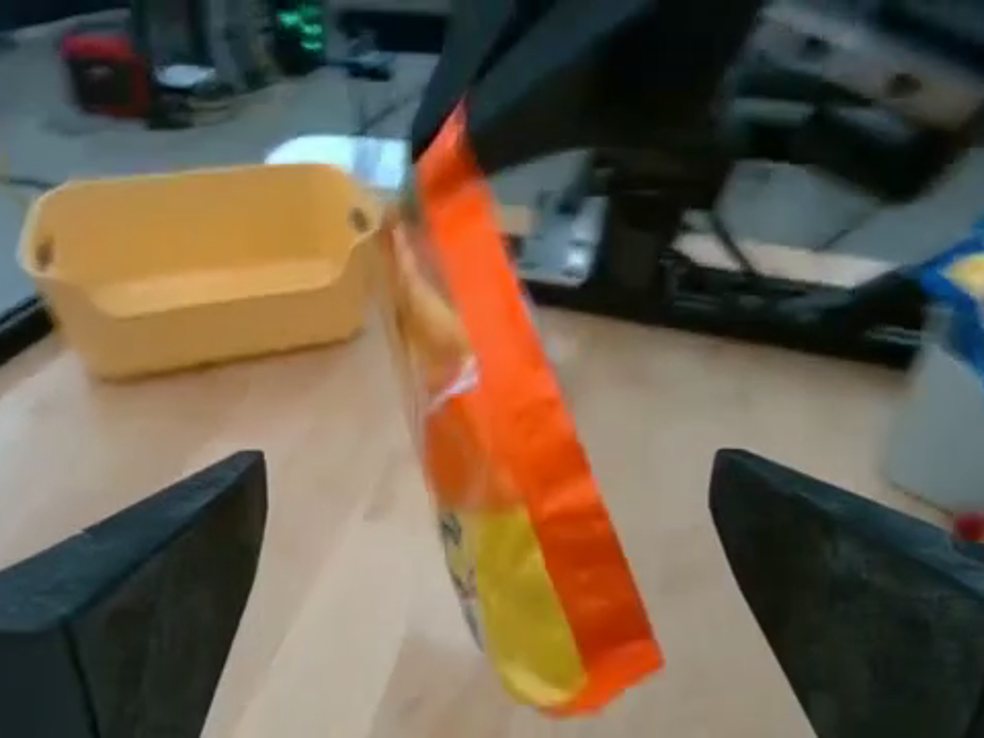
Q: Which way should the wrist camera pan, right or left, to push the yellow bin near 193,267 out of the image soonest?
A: right
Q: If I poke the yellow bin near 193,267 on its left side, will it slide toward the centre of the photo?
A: yes
